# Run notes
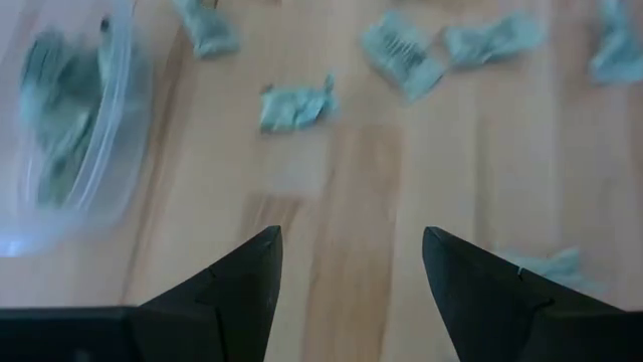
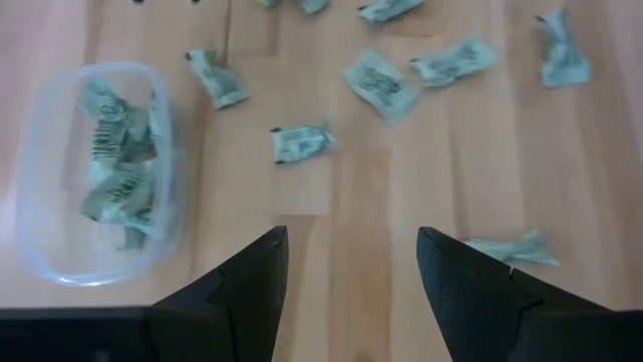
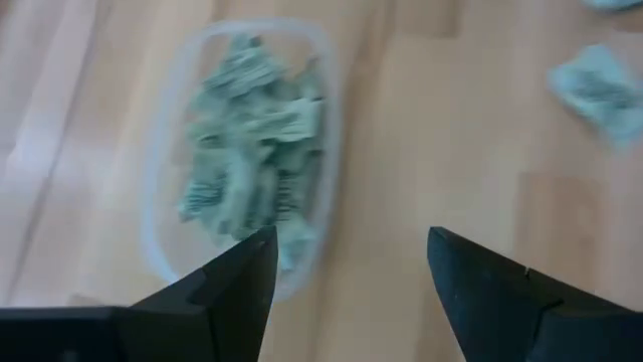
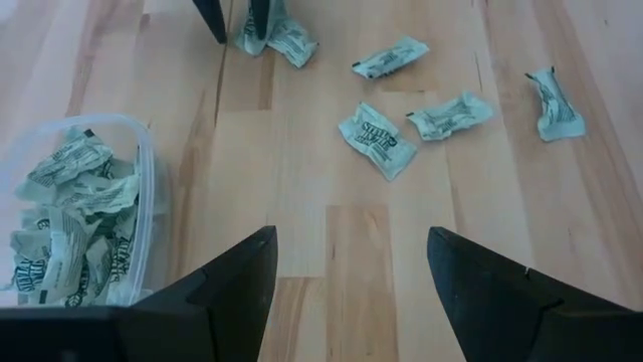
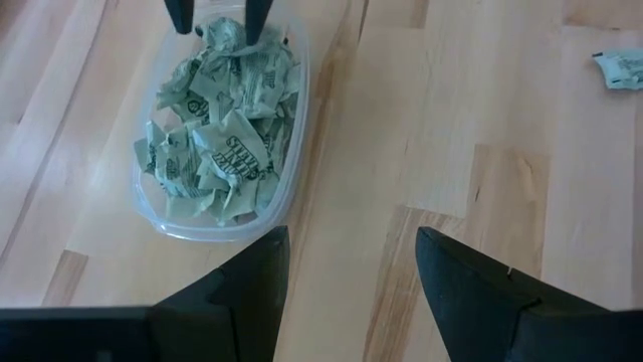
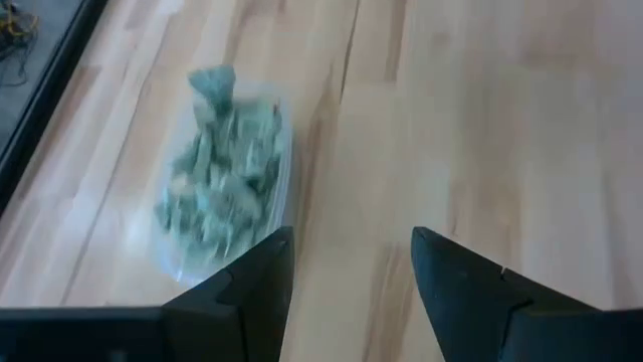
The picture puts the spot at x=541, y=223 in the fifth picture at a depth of 0.185 m.
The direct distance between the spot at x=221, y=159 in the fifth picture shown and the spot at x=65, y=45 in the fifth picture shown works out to 0.227 m.
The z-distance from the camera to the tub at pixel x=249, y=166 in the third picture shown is 0.160 m.
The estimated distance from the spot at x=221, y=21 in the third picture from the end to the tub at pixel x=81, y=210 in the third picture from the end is 0.178 m.
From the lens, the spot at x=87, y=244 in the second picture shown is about 0.245 m away.
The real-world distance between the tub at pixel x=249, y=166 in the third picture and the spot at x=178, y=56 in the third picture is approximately 0.132 m.
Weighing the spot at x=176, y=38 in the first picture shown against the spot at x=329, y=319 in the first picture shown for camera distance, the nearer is the spot at x=329, y=319 in the first picture shown.
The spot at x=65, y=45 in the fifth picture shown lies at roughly 0.278 m from the camera.
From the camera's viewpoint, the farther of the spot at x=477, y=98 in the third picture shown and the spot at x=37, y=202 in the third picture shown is the spot at x=37, y=202 in the third picture shown.
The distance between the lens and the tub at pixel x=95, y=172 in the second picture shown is 0.220 m.
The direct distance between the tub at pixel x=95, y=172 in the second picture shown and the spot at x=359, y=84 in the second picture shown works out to 0.196 m.
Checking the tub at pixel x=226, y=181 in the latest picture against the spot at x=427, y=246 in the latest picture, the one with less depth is the spot at x=427, y=246 in the latest picture.
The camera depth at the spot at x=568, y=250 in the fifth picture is 0.179 m.
